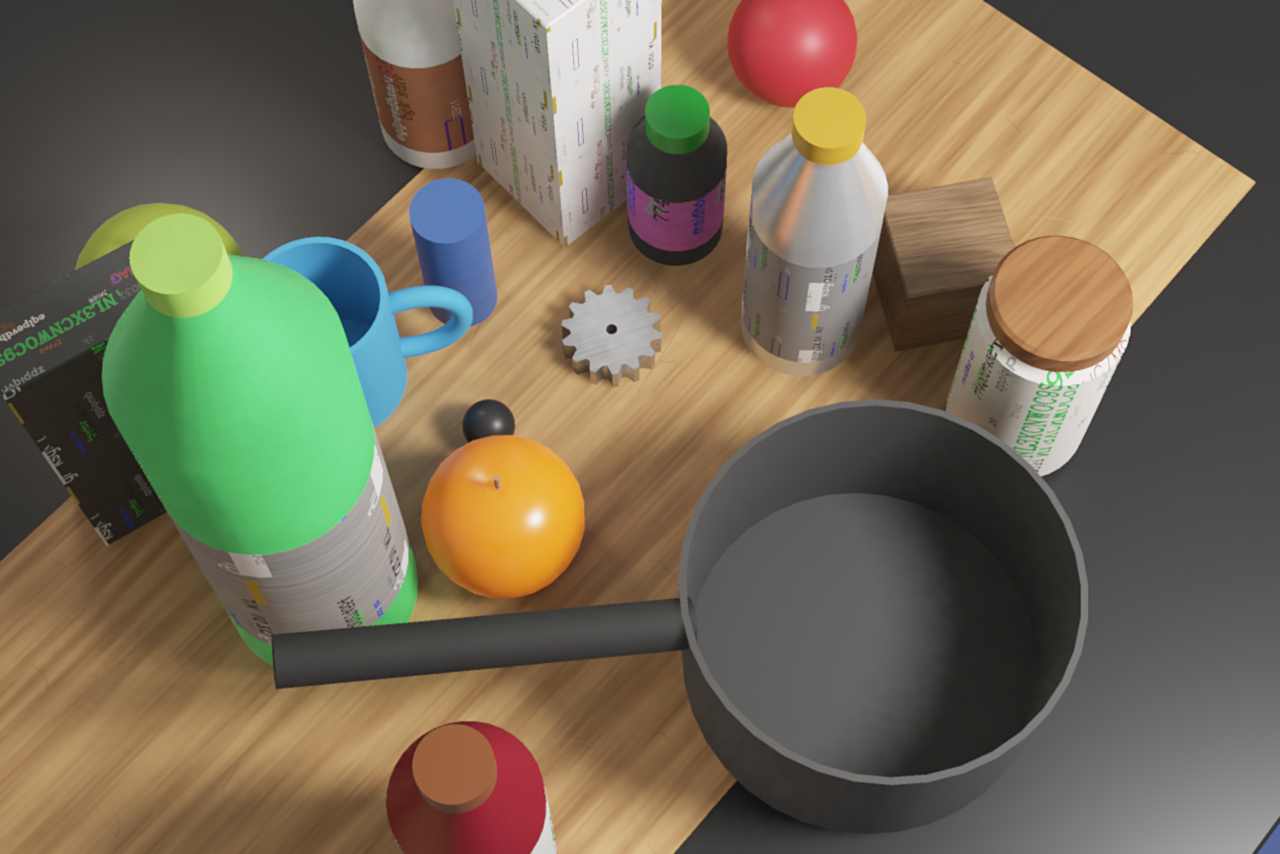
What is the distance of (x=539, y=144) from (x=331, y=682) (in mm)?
285

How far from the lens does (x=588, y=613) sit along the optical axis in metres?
0.80

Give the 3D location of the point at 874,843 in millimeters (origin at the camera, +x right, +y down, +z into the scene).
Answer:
(104, 184, 863)

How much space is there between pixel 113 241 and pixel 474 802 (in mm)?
349

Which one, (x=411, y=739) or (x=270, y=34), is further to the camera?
(x=270, y=34)

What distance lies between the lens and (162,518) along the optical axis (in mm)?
929

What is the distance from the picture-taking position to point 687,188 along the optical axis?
3.021 ft

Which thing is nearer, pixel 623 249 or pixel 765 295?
pixel 765 295

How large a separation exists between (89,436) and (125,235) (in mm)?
118

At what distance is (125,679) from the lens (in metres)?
0.90

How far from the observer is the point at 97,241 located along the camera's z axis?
35.94 inches

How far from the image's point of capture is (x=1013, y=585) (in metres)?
0.91

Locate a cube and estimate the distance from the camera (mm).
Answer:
(938, 259), 921 mm

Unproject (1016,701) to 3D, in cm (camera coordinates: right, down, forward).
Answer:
(17.0, 12.4, 88.4)

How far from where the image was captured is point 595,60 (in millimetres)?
873

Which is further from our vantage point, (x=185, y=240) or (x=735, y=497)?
(x=735, y=497)

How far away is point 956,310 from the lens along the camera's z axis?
0.94 metres

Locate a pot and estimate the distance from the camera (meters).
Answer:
(822, 617), 0.902 meters

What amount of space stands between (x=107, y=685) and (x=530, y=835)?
25.2 cm
